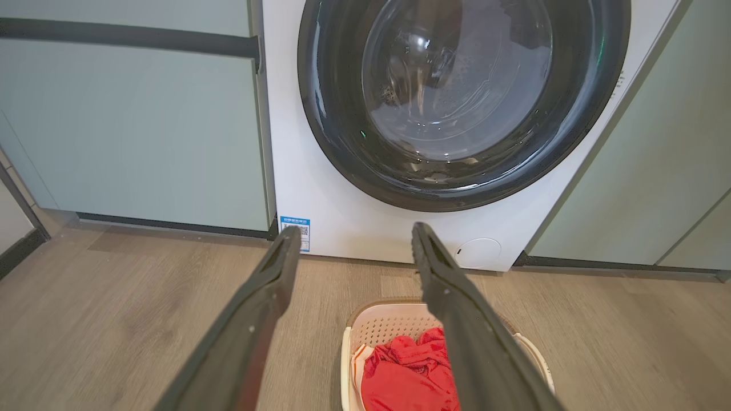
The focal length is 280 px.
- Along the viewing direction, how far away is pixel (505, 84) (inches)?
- I'd estimate 18.0 inches.
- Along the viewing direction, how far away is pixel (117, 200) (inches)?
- I'd estimate 24.2 inches.
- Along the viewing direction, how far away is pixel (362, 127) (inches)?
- I'd estimate 19.4 inches.
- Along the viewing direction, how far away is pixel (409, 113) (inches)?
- I'd estimate 19.5 inches.
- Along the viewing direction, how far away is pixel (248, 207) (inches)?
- I'd estimate 24.7 inches.
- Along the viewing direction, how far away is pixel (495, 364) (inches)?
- I'd estimate 2.2 inches.
